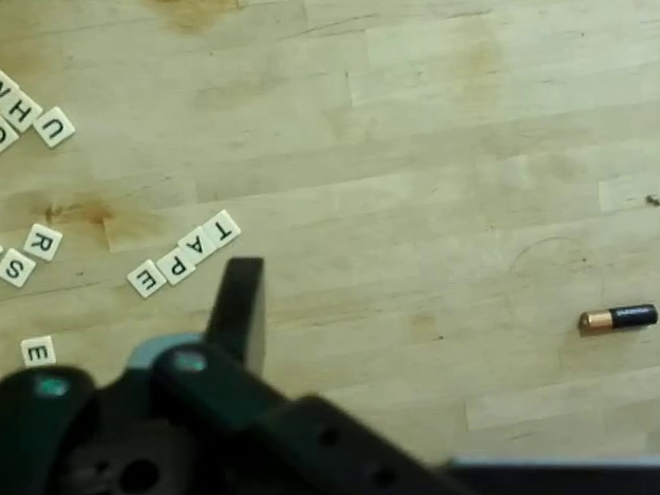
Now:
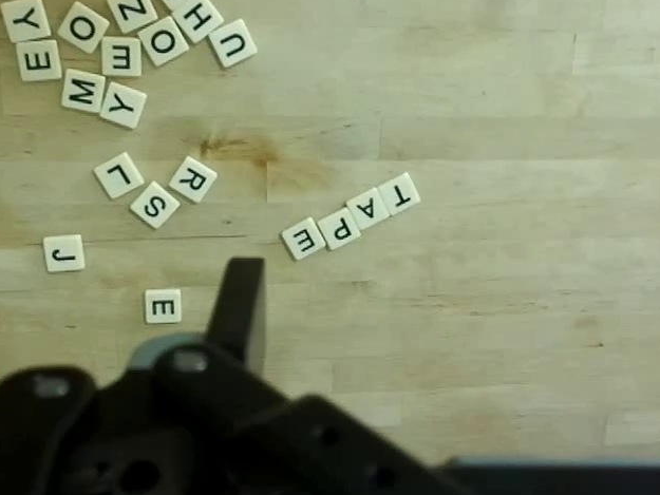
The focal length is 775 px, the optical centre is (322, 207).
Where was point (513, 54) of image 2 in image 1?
[295, 97]
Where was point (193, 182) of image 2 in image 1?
[43, 244]
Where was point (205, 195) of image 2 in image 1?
[55, 254]
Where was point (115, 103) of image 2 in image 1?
out of view
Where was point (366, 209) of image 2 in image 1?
[195, 246]
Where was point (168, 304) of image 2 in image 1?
[41, 349]
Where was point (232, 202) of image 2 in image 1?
[80, 256]
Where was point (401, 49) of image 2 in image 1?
[197, 108]
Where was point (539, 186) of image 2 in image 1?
[346, 205]
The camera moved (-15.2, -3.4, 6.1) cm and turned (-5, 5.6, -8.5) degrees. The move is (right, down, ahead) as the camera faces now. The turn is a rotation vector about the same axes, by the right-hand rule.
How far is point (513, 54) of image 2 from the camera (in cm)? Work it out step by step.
Same point in image 1: (295, 97)
Lens distortion: small
Corrected for the turn = (295, 97) rotated by (5, -5.6, 8.5) degrees = (240, 18)
Shift in x = 240 - 513 = -273 px
Pixels from centre = 240 - 322 = -82 px
Depth = (focal length * move right - pixels from centre * move ahead) / shift = (775 * (-15.2) - (-82) * 6.1) / (-273) = (-11780 - (-500.2)) / (-273) = -11279.8 / (-273) = 41.3 cm
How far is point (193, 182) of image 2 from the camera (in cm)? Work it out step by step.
Same point in image 1: (43, 244)
Lens distortion: small
Corrected for the turn = (43, 244) rotated by (5, -5.6, 8.5) degrees = (-44, 127)
Shift in x = -44 - 193 = -237 px
Pixels from centre = -44 - 322 = -366 px
Depth = (focal length * move right - pixels from centre * move ahead) / shift = (775 * (-15.2) - (-366) * 6.1) / (-237) = (-11780 - (-2232.6)) / (-237) = -9547.4 / (-237) = 40.3 cm
